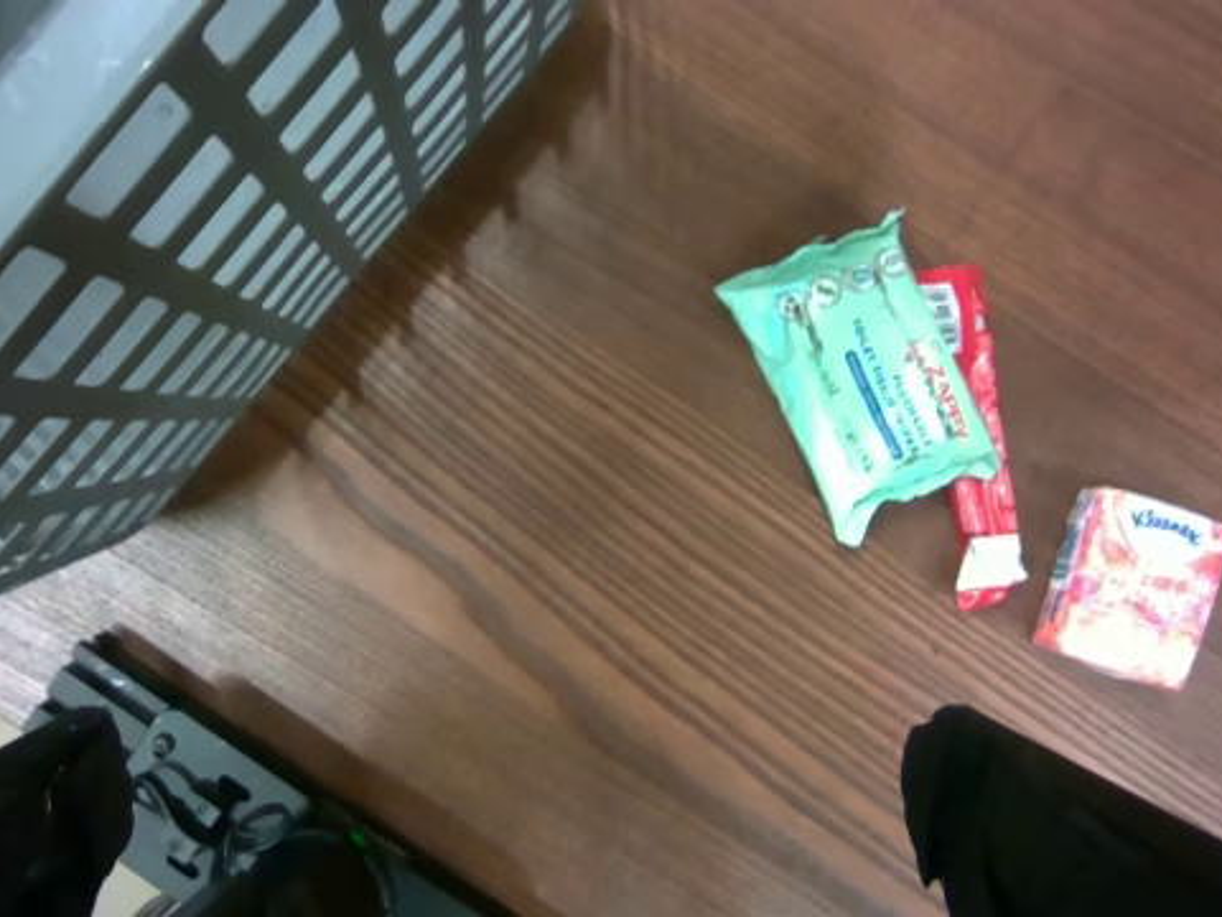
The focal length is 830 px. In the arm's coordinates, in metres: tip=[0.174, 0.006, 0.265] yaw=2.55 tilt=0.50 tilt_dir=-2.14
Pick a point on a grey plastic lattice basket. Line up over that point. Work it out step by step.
Grey plastic lattice basket: pixel (189, 151)
Spot straight below the gripper: (535, 559)
Error right in the picture ≈ -0.066 m
Error up in the picture ≈ 0.094 m
Picture right, in the arm's axes = (cos(yaw), sin(yaw)) = (cos(2.55), sin(2.55)) = (-0.830, 0.558)
Picture up, in the arm's axes = (-sin(yaw), cos(yaw)) = (-0.558, -0.830)
Move = error right × picture right + error up × picture up = -0.066 × (-0.830, 0.558) + 0.094 × (-0.558, -0.830) = (0.002, -0.115) m
New position = tip + move = (0.174, 0.006) + (0.002, -0.115) = (0.176, -0.109) m
Distance to move = √(0.002² + (-0.115)²) = 0.115 m
Lined up already (within 0.02 m)? 0.115 ≥ 0.02, so no
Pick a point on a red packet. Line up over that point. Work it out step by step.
Red packet: pixel (953, 284)
Spot straight below the gripper: (535, 559)
Error right in the picture ≈ 0.186 m
Error up in the picture ≈ 0.125 m
Picture right, in the arm's axes = (cos(yaw), sin(yaw)) = (cos(2.55), sin(2.55)) = (-0.830, 0.558)
Picture up, in the arm's axes = (-sin(yaw), cos(yaw)) = (-0.558, -0.830)
Move = error right × picture right + error up × picture up = 0.186 × (-0.830, 0.558) + 0.125 × (-0.558, -0.830) = (-0.224, 0.000) m
New position = tip + move = (0.174, 0.006) + (-0.224, 0.000) = (-0.050, 0.006) m
Distance to move = √((-0.224)² + 0.000²) = 0.224 m
Lined up already (within 0.02 m)? 0.224 ≥ 0.02, so no
